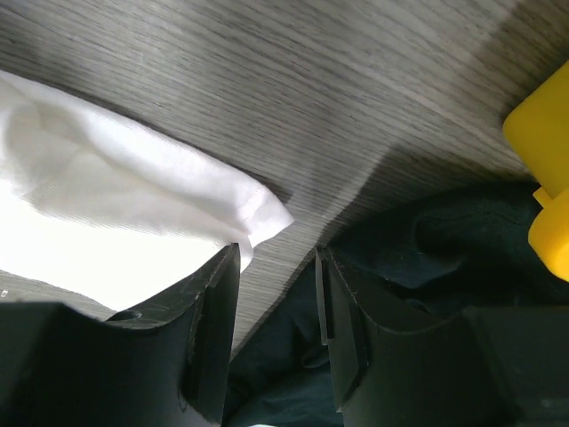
Distance of the surface at (500, 152) relative to the surface at (123, 170)? No need to be exact.
0.15 metres.
Estimate the camera's range to the surface at (473, 220). No need to be exact.
0.15 metres.
Let me know the depth of the surface at (539, 281). No need to be exact.
0.19 metres.
how far away is the surface at (500, 152) from the camera in this shot
No need to be exact.
0.14 metres.
Which object lies further away from the lens, the surface at (201, 139) or the surface at (340, 253)?
The surface at (340, 253).
